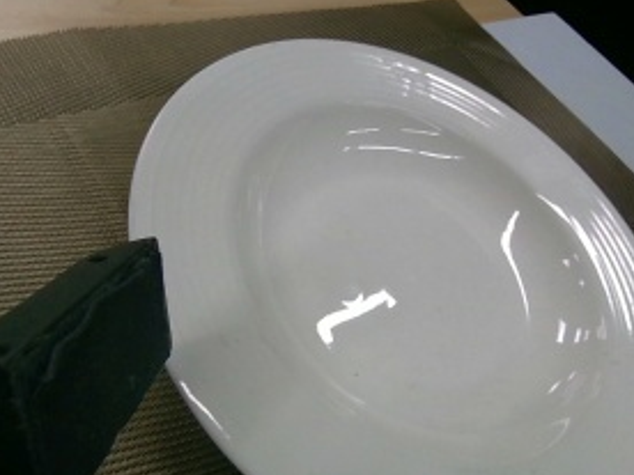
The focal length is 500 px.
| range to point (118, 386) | 0.077 meters. |
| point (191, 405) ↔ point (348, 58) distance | 0.166 meters. |
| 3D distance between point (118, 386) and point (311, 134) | 0.148 meters. |
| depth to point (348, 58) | 0.225 meters. |
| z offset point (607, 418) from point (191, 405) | 0.047 meters. |
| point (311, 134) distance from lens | 0.208 meters. |
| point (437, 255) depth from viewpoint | 0.214 meters. |
